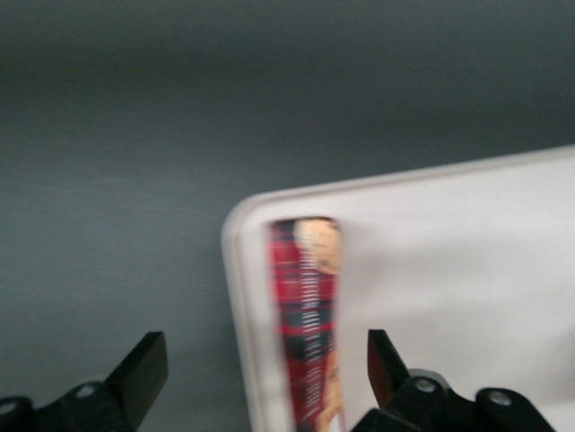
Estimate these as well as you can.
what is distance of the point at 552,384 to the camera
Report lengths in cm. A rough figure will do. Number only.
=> 28
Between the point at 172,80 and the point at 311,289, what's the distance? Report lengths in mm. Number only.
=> 201
